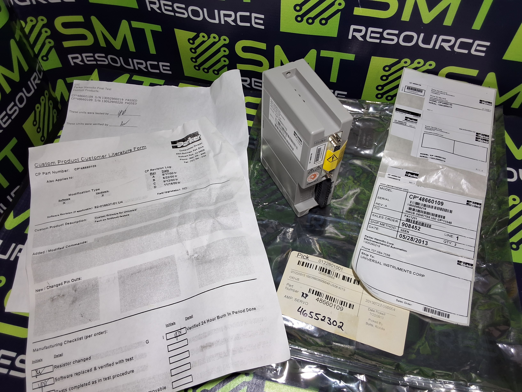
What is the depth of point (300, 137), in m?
0.376
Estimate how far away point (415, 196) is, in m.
0.430
